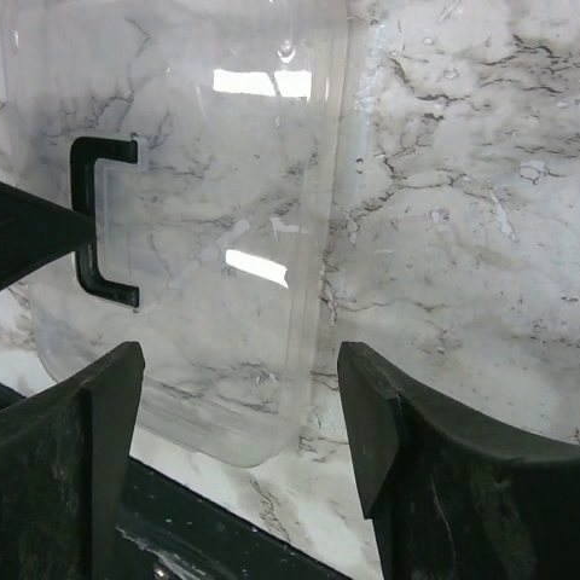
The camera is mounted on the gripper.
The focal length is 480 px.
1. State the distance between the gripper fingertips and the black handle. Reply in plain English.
0.137 m in a straight line.
